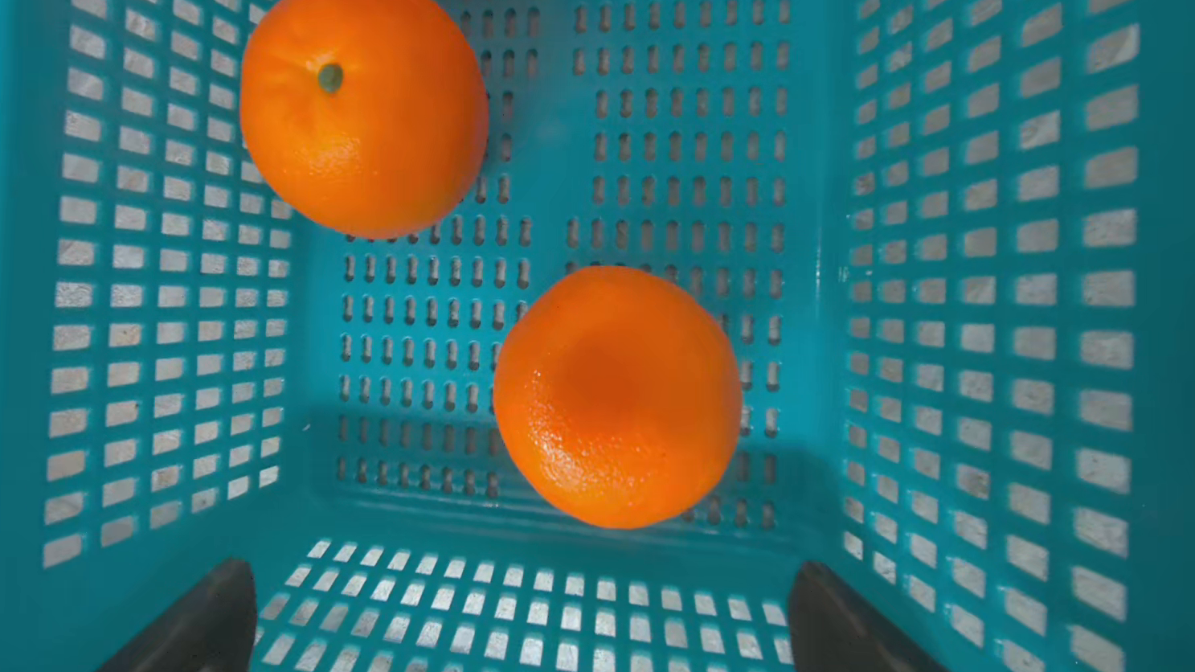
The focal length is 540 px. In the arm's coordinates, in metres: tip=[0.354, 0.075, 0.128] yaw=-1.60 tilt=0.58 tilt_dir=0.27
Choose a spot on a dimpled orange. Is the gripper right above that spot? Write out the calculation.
Dimpled orange: pixel (618, 394)
Spot straight below the gripper: (559, 488)
Offset right in the image ≈ 0.015 m
Offset up in the image ≈ 0.024 m
Image right, in the arm's axes = (cos(yaw), sin(yaw)) = (cos(-1.60), sin(-1.60)) = (-0.029, -1.000)
Image up, in the arm's axes = (-sin(yaw), cos(yaw)) = (1.000, -0.029)
Move = offset right · image right + offset up · image up = 0.015 · (-0.029, -1.000) + 0.024 · (1.000, -0.029) = (0.024, -0.016) m
Target = tip + move = (0.354, 0.075) + (0.024, -0.016) = (0.378, 0.059) m
Distance to move = √(0.024² + (-0.016)²) = 0.029 m
Lined up (within 0.02 m)? 0.029 ≥ 0.02, so no
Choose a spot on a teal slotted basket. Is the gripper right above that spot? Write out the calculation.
Teal slotted basket: pixel (3, 265)
Spot straight below the gripper: (559, 488)
Offset right in the image ≈ -0.129 m
Offset up in the image ≈ 0.053 m
Image right, in the arm's axes = (cos(yaw), sin(yaw)) = (cos(-1.60), sin(-1.60)) = (-0.029, -1.000)
Image up, in the arm's axes = (-sin(yaw), cos(yaw)) = (1.000, -0.029)
Move = offset right · image right + offset up · image up = -0.129 · (-0.029, -1.000) + 0.053 · (1.000, -0.029) = (0.057, 0.127) m
Target = tip + move = (0.354, 0.075) + (0.057, 0.127) = (0.411, 0.202) m
Distance to move = √(0.057² + 0.127²) = 0.139 m
Lined up (within 0.02 m)? 0.139 ≥ 0.02, so no
